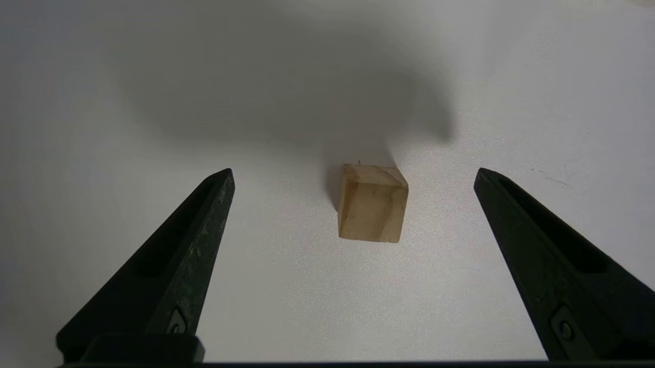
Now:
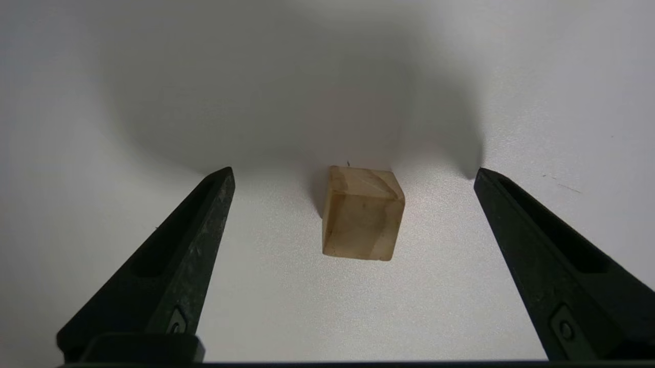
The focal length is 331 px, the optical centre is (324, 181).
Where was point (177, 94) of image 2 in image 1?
[216, 105]
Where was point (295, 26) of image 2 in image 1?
[313, 47]
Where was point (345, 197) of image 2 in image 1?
[357, 185]
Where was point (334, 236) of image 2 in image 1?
[349, 220]
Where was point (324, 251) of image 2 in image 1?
[340, 235]
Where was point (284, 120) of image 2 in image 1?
[304, 125]
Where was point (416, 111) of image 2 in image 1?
[415, 115]
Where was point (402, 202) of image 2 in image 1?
[406, 190]
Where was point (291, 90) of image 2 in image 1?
[310, 100]
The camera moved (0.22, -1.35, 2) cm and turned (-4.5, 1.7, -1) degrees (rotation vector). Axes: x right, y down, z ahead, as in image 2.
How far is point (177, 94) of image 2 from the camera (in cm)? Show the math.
Match in image 1: (216, 105)
Lens distortion: small
With the camera's turn undone = (216, 105) rotated by (4.5, -1.7, 1) degrees = (204, 74)
Disparity in x = 204 - 177 = 27 px
Pixels from centre = 204 - 324 = -120 px
Depth = (focal length * move right - pixels from centre * move ahead) / disparity = (331 * 0.22 - (-120) * 2) / 27 = (72.82 - (-240)) / 27 = 312.82 / 27 = 11.6 cm
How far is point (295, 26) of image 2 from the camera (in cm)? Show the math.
Match in image 1: (313, 47)
Lens distortion: small
With the camera's turn undone = (313, 47) rotated by (4.5, -1.7, 1) degrees = (305, 15)
Disparity in y = 15 - 26 = -11 px
Pixels from centre = 15 - 181 = -166 px
Depth = (focal length * move down - pixels from centre * move ahead) / disparity = (331 * (-1.35) - (-166) * 2) / (-11) = (-446.85 - (-332)) / (-11) = -114.85 / (-11) = 10.4 cm
